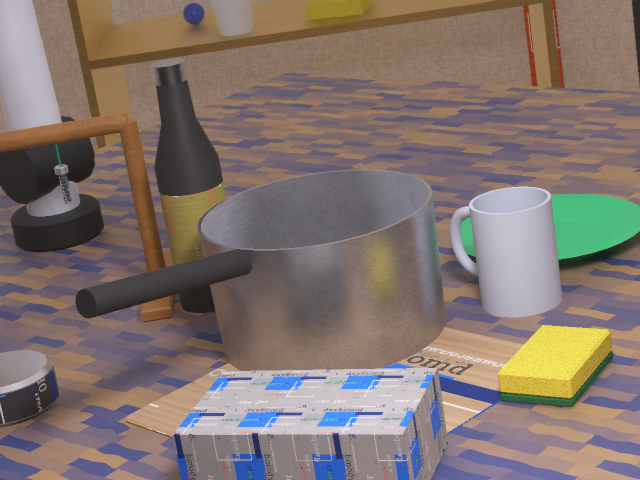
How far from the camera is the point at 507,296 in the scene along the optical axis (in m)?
1.360

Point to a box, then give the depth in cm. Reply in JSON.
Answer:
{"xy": [315, 426], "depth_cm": 108.1}

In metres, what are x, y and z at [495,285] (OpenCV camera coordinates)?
(0.149, 0.039, 1.363)

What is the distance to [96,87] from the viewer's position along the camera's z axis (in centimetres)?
281.4

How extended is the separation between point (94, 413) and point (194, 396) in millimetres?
83

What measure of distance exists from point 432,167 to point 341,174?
381 mm

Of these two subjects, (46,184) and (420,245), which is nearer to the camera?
(420,245)

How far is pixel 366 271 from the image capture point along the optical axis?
127.5 centimetres

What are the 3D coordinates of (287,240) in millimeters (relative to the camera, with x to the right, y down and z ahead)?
(-29, 0, 1458)

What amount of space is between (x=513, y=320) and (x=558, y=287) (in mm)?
51

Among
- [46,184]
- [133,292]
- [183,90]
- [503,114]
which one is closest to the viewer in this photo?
[133,292]

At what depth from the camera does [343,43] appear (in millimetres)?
3589

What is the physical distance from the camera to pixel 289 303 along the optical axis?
1.281 m

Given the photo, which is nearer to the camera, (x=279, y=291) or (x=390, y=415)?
(x=390, y=415)

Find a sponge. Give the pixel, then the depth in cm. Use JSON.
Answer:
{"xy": [556, 365], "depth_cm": 120.0}

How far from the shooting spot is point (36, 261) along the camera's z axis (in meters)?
1.709

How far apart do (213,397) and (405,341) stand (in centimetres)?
21.8

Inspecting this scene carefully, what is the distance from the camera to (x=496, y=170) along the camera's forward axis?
1.761 m

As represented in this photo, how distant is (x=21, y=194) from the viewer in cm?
172.5
